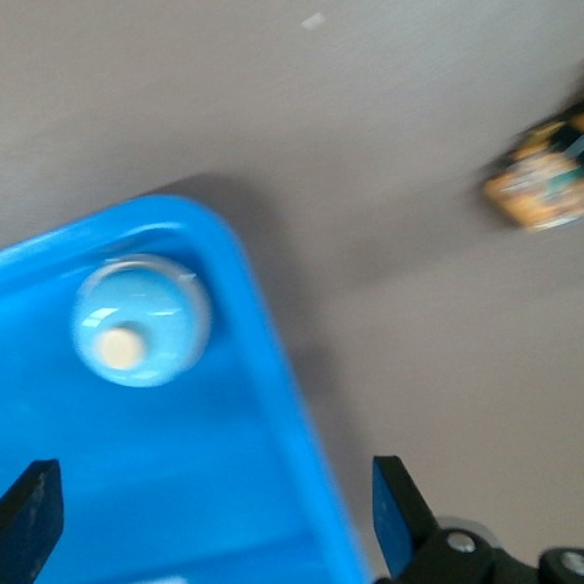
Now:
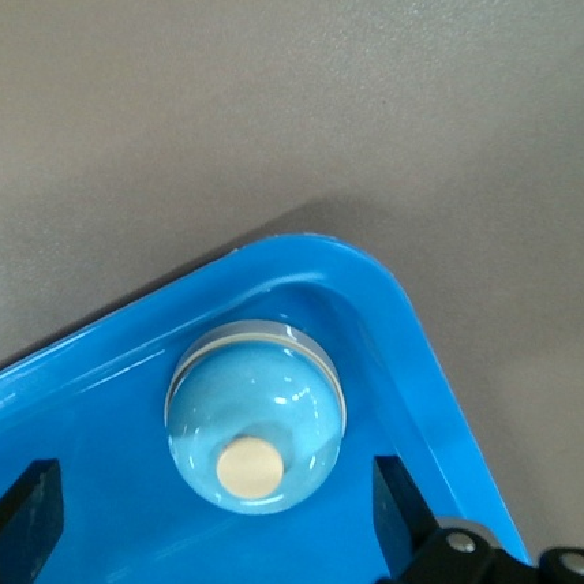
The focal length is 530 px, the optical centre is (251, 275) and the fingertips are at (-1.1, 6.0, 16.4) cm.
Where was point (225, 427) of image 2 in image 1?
[111, 322]
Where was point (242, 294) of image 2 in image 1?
[129, 231]
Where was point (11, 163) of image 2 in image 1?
out of view
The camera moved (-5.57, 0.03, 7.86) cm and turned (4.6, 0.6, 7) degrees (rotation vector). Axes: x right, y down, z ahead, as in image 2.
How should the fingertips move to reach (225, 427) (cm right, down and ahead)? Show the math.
Match in image 1: (111, 322)
Lens distortion: small
Corrected for the turn = (111, 322) rotated by (-4.6, -0.6, -7) degrees = (113, 383)
Parallax in x = 113 - 225 = -112 px
Pixels from centre = 113 - 251 = -138 px
Depth = (focal length * move right - pixels from centre * move ahead) / parallax = (530 * (-5.57) - (-138) * 7.86) / (-112) = (-2952.1 - (-1084.68)) / (-112) = -1867.42 / (-112) = 16.7 cm
Right of the camera = (x - centre x) * depth / focal length = (225 - 251) * 16.7 / 530 = -0.8 cm
Down from the camera = (y - centre y) * depth / focal length = (427 - 275) * 16.7 / 530 = 4.8 cm
Offset = (right, down, depth) - fingertips = (-0.8, 4.8, 16.7) - (-1.1, 6.0, 16.4) = (0.3, -1.2, 0.3) cm
Between the fingers? maybe
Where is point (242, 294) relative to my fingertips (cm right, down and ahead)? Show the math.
Match in image 1: (129, 231)
Lens distortion: small
Corrected for the turn = (129, 231) rotated by (-4.6, -0.6, -7) degrees = (122, 289)
Parallax in x = 122 - 242 = -120 px
Pixels from centre = 122 - 251 = -129 px
Depth = (focal length * move right - pixels from centre * move ahead) / parallax = (530 * (-5.57) - (-129) * 7.86) / (-120) = (-2952.1 - (-1013.94)) / (-120) = -1938.16 / (-120) = 16.2 cm
Right of the camera = (x - centre x) * depth / focal length = (242 - 251) * 16.2 / 530 = -0.3 cm
Down from the camera = (y - centre y) * depth / focal length = (294 - 275) * 16.2 / 530 = 0.6 cm
Offset = (right, down, depth) - fingertips = (-0.3, 0.6, 16.2) - (-1.1, 6.0, 16.4) = (0.8, -5.4, -0.2) cm
Between the fingers? no
